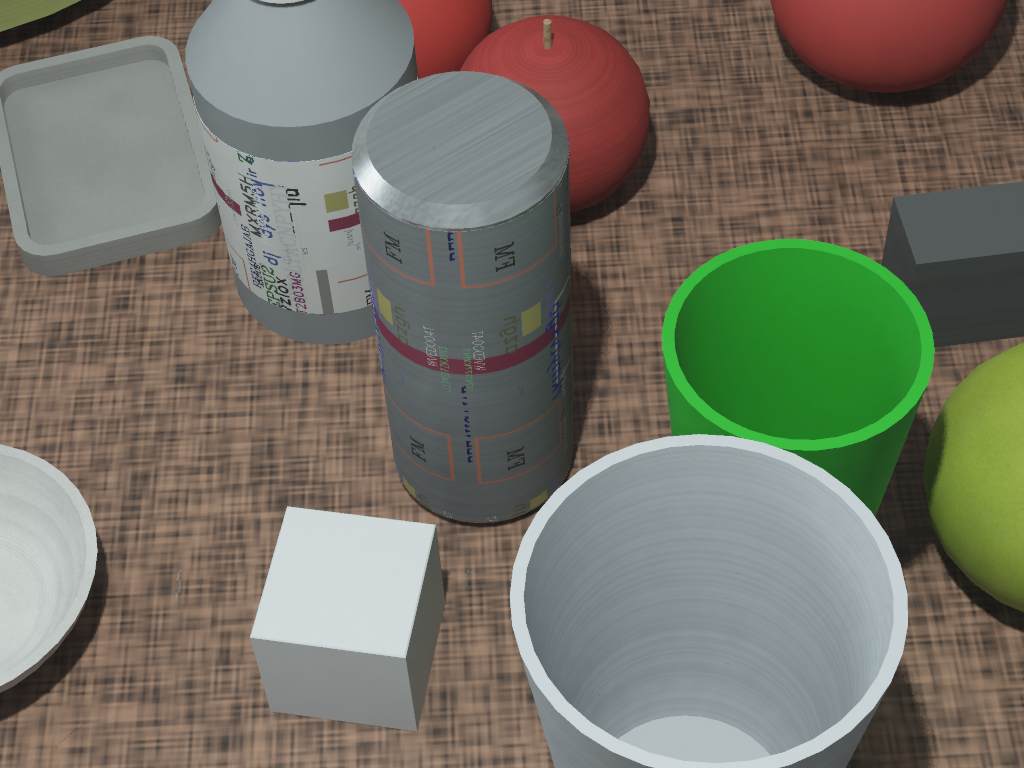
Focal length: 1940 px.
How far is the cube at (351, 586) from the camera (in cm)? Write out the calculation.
Physical size ≈ 5.6 cm
Opposite edges: (334, 719), (361, 515)
Size in pixels = √((361 − 334)² + (719 − 515)²) = 206 px
Depth = focal length × physical size / size in pixels = 1940 × 5.6 / 206 = 52.7 cm
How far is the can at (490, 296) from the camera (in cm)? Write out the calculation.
Physical size ≈ 5.1 cm
Opposite edges: (371, 298), (570, 295)
Size in pixels = √((570 − 371)² + (298 − 295)²) = 199 px
Depth = focal length × physical size / size in pixels = 1940 × 5.1 / 199 = 49.7 cm
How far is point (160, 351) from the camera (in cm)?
60.3
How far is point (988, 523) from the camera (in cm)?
49.6
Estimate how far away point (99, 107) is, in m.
0.665
